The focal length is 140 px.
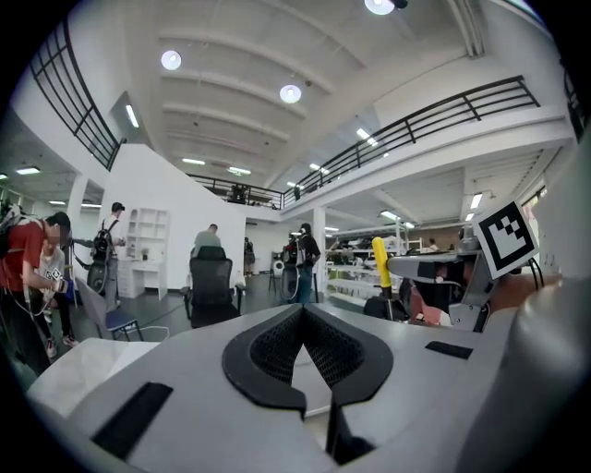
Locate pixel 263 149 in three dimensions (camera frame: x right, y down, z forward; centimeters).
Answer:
(-157.1, -384.7, 547.7)

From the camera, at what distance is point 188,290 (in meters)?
1.078

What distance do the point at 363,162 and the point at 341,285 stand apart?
2820mm

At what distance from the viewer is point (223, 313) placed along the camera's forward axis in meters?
1.235

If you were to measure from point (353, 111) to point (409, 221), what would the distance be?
4406 millimetres

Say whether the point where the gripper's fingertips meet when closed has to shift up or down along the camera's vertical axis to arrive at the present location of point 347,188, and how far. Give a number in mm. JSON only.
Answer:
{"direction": "up", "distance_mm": 1096}

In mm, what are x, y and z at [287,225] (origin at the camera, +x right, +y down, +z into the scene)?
(-513, -465, 6092)

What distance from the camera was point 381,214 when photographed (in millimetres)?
3574

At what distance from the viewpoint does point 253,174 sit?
6.976 metres

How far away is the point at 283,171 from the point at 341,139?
105.79 inches

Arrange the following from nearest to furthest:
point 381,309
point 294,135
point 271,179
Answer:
point 381,309 → point 294,135 → point 271,179

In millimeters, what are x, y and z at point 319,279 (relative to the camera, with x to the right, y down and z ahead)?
(516, 1079, 3399)

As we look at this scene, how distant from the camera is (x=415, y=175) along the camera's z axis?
6.129ft

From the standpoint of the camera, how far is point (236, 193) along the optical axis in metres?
4.694

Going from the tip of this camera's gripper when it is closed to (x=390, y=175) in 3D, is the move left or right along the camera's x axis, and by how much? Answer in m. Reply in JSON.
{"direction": "right", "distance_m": 1.619}

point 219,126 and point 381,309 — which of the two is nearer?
point 381,309

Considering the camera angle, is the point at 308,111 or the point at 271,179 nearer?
the point at 308,111

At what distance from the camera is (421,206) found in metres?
3.661

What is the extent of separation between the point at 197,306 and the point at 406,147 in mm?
3753

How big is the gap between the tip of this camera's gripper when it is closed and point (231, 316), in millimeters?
1506

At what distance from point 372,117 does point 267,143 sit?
4.180 metres

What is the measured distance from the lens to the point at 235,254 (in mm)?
3210

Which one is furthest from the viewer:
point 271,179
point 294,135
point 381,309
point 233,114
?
point 271,179

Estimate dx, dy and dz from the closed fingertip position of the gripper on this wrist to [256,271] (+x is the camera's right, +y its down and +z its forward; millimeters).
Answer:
(-1664, 1282, 5052)

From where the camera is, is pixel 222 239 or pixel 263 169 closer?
pixel 222 239

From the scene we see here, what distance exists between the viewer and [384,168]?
7.223 feet

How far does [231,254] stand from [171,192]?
2.009 metres
